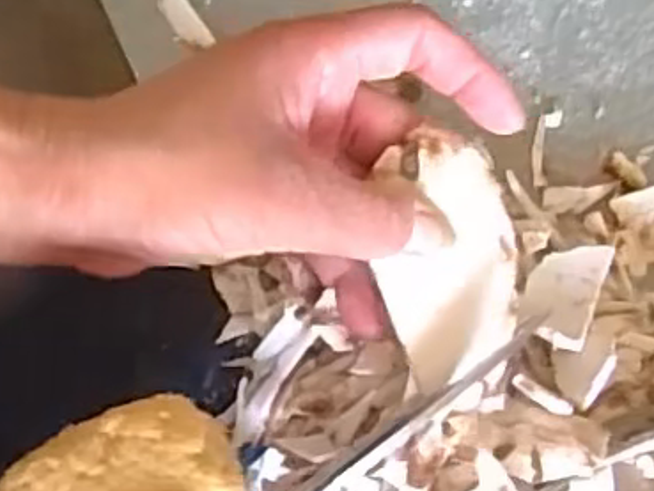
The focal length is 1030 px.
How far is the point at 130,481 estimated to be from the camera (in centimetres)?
22.7

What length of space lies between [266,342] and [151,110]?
0.118m

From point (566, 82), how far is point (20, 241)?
0.232 m

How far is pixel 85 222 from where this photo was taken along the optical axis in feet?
0.861

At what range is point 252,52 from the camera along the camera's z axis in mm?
274

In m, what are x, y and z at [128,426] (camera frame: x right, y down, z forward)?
(-0.043, 0.040, 0.230)

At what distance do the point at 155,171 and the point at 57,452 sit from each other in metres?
0.072

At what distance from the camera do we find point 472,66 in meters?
0.303

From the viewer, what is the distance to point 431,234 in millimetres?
293

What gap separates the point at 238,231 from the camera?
0.265 metres

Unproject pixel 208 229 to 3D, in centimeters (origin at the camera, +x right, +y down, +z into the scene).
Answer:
(-3.0, -0.4, 26.4)

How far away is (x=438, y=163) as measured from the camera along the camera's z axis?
0.983ft

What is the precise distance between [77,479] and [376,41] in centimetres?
14.1

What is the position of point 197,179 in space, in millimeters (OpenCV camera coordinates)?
(-32, -17, 260)

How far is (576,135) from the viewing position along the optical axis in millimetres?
400

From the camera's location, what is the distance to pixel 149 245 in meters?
0.265

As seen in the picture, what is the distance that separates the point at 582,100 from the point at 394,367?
0.145m
